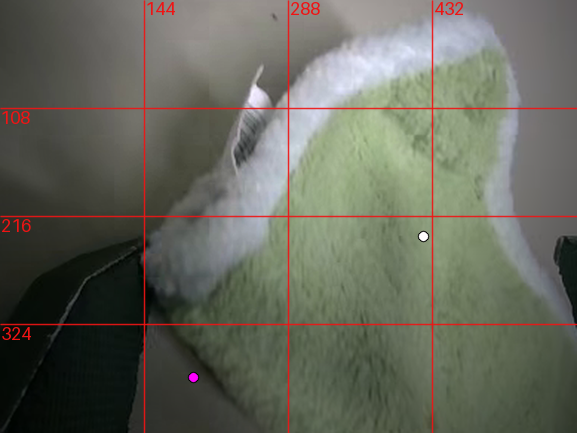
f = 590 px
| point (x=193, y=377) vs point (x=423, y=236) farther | Point (x=423, y=236) |
